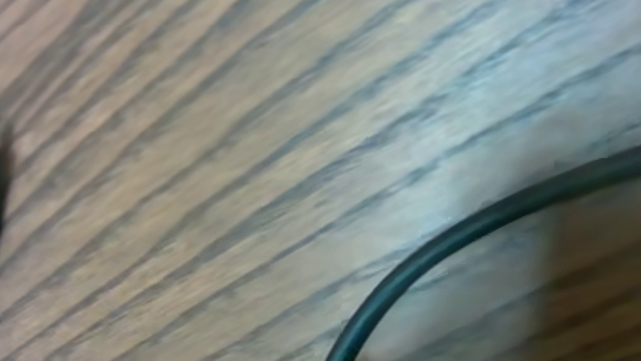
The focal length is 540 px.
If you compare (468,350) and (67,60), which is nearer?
(468,350)

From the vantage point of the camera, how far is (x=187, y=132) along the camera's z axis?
116mm

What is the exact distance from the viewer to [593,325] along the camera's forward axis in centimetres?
8.1

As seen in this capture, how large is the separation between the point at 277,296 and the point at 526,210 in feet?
0.16

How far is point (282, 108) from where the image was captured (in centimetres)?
10.6

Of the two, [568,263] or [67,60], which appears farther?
[67,60]

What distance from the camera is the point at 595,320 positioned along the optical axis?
0.08m

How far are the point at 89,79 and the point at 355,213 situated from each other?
7.2cm

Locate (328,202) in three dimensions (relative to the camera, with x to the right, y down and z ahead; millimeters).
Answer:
(2, 4, 101)

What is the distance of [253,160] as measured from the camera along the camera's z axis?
109 mm

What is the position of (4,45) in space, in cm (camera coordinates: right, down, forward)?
(-7.7, -3.3, 14.1)

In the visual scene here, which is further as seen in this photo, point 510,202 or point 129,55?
point 129,55

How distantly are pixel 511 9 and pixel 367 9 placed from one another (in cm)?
2.6

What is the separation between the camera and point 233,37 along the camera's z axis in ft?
0.37

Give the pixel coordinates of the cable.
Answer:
(568, 187)

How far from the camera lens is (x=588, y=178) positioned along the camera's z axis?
8.2 cm

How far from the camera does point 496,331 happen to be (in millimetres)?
87
